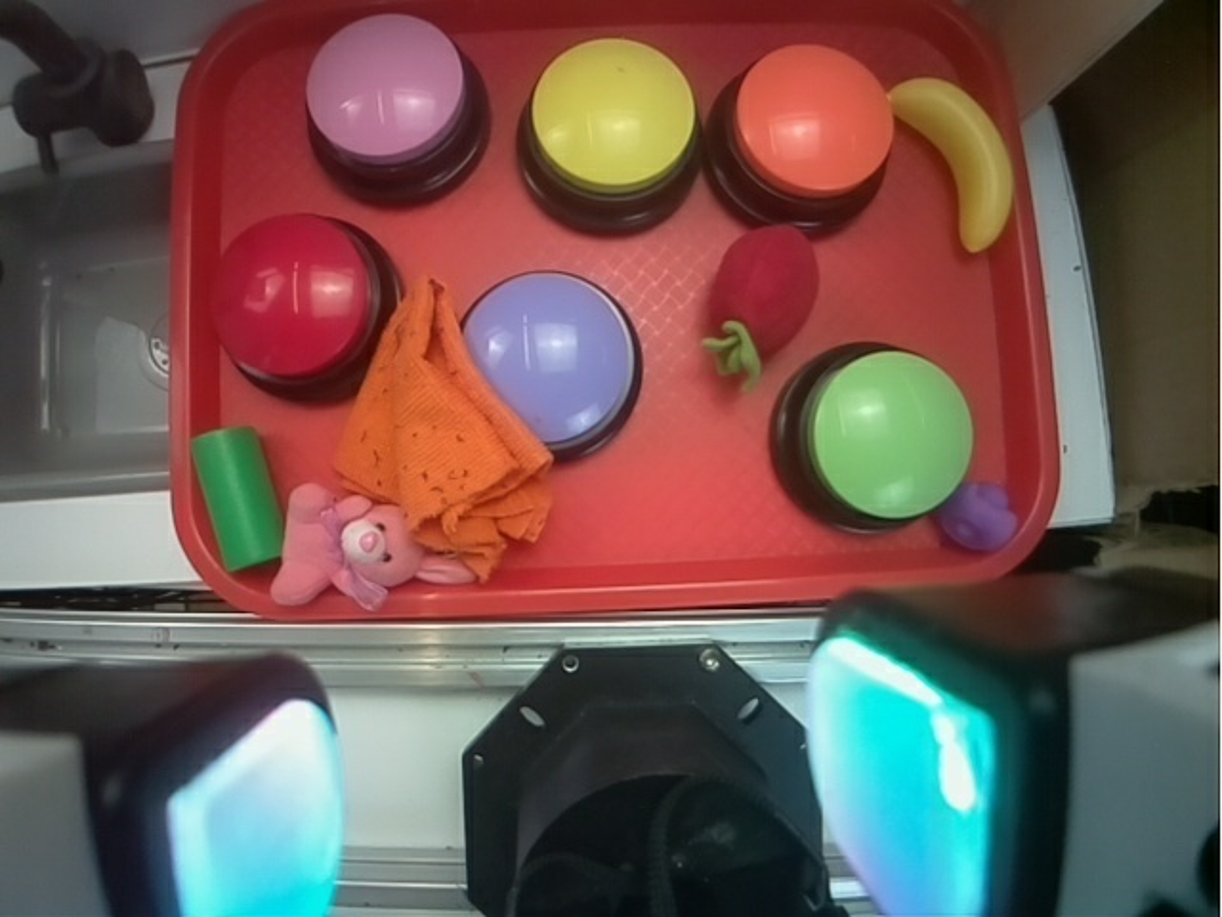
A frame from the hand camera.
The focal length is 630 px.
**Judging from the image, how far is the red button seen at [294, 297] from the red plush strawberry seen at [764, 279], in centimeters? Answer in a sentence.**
The distance from the red button to the red plush strawberry is 20 cm.

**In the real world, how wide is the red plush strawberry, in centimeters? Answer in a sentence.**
Side to side, the width of the red plush strawberry is about 4 cm.

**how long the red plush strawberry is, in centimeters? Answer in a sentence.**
At full length, the red plush strawberry measures close to 6 cm.

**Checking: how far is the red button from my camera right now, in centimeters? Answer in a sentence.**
Measured from the camera, the red button is 27 cm away.

